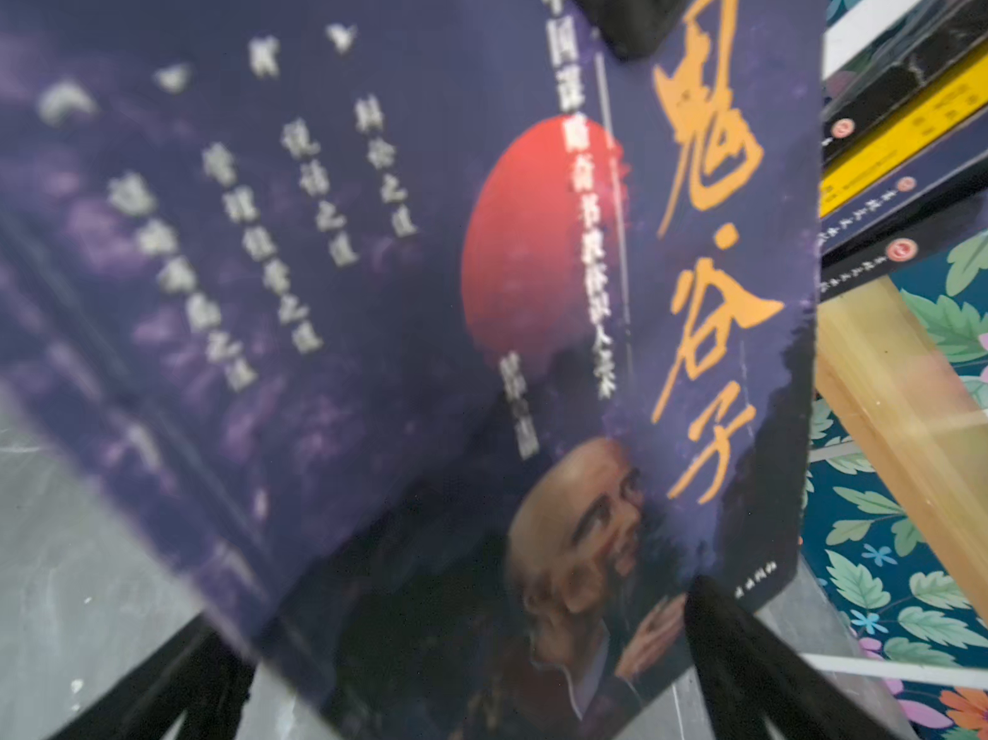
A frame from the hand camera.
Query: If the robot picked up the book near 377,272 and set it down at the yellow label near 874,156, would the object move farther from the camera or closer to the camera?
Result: Farther.
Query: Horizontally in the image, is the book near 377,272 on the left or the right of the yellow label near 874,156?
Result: Left.
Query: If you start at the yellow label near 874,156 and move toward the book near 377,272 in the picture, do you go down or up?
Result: Down.
